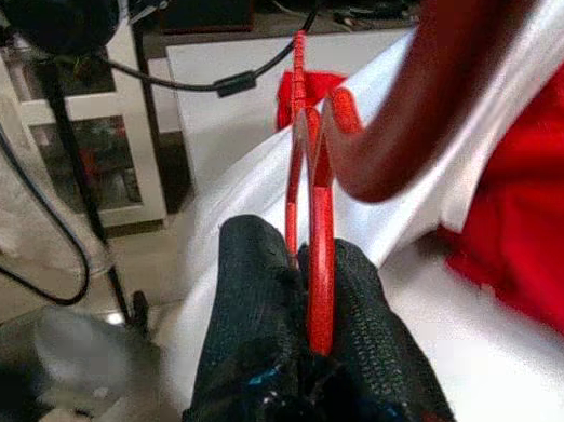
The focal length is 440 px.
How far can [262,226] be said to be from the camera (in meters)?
0.09

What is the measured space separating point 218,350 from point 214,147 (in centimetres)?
42.1

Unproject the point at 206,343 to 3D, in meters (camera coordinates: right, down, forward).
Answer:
(-0.011, 0.019, 0.063)

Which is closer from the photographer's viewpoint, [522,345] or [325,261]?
[325,261]

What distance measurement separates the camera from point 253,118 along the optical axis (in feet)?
1.70

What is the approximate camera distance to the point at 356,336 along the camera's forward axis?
2.50 inches

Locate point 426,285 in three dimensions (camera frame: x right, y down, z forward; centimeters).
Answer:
(10.4, 5.4, 32.1)

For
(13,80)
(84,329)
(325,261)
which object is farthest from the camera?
(13,80)

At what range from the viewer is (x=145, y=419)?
0.46 m

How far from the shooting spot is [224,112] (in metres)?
0.53

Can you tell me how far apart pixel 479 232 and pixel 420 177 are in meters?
0.29

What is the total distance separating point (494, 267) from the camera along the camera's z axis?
1.009 ft

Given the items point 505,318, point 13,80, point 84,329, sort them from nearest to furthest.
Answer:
point 505,318 → point 84,329 → point 13,80

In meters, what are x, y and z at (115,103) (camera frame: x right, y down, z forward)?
(-0.407, -0.263, 1.055)

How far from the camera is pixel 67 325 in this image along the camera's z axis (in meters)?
0.39

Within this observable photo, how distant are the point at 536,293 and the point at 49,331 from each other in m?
0.38

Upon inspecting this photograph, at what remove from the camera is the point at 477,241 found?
31.6 cm

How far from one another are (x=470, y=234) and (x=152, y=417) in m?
0.37

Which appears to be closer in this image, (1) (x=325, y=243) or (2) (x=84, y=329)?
(1) (x=325, y=243)

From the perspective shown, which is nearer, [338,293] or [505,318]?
[338,293]

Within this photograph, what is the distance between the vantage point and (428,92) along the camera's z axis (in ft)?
0.15

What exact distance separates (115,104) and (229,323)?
110.7 centimetres

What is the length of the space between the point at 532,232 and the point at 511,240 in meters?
0.01
